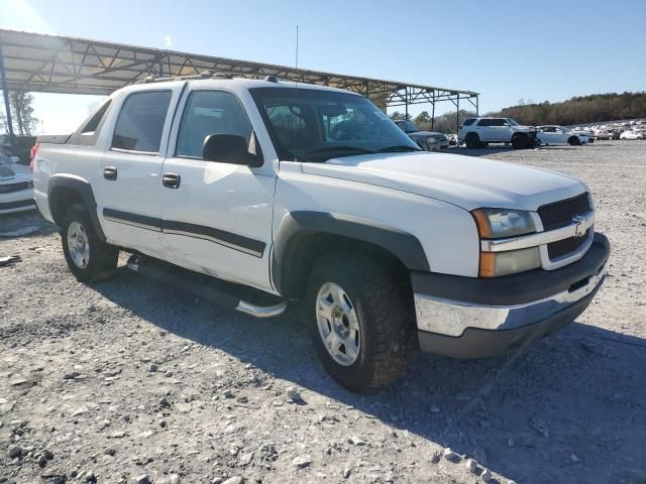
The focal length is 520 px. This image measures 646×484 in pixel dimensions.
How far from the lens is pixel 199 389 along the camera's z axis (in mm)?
3109

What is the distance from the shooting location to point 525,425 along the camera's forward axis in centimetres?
272

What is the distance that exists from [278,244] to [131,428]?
1.26 metres

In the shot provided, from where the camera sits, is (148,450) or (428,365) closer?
(148,450)

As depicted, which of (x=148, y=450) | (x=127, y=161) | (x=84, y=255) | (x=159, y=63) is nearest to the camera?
(x=148, y=450)

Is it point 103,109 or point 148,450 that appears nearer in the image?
point 148,450

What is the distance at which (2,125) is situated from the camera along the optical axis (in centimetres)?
2894

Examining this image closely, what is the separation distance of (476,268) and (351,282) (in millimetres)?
677

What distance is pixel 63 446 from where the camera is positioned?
256 cm

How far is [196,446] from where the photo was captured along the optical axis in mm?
2553

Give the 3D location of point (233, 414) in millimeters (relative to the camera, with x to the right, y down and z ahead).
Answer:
(-488, 945, 2838)

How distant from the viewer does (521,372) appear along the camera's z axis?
129 inches

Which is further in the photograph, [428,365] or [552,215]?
[428,365]

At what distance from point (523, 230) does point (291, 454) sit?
1560 mm

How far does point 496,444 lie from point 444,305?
756 millimetres

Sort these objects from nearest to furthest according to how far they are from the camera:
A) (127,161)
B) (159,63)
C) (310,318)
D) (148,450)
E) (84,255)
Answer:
1. (148,450)
2. (310,318)
3. (127,161)
4. (84,255)
5. (159,63)

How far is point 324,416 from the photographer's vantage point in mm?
2818

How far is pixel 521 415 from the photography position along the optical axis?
281cm

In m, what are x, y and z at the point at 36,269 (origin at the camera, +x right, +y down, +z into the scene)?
(-3.13, 0.30, 5.69)

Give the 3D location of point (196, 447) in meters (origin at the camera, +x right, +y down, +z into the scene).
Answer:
(-0.62, 1.01, 2.54)

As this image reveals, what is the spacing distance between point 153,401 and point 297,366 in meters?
0.92

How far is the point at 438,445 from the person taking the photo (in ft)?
8.45

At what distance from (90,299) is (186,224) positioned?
64.3 inches
